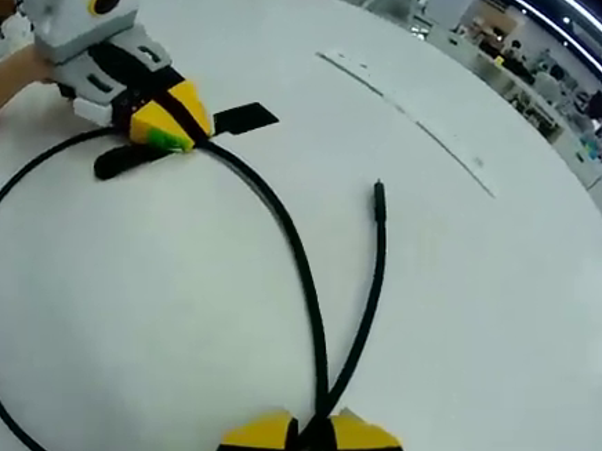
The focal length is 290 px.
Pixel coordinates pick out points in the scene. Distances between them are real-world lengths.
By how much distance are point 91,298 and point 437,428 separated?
0.202 m

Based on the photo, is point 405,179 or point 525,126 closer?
point 405,179

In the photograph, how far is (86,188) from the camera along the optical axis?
15.6 cm

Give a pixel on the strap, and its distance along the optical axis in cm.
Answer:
(247, 117), 22.8 cm

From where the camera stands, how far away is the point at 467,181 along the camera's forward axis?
0.266 metres

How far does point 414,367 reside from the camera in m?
0.139

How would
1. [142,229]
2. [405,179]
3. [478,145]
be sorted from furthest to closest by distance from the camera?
[478,145] → [405,179] → [142,229]

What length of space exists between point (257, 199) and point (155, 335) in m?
0.101

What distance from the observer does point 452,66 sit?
602 millimetres

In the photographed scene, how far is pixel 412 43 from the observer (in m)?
0.623

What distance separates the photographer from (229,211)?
6.70 inches

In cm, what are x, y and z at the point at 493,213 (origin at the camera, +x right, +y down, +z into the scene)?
(19.5, -2.0, 24.9)

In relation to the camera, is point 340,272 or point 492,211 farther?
point 492,211

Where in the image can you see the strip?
(414,117)

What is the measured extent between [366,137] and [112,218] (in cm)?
21.5

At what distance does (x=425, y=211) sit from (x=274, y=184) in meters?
0.120

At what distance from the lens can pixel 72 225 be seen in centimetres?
13.9

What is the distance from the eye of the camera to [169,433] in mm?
93

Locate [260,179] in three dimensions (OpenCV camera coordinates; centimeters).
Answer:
(-2.6, -3.0, 18.4)
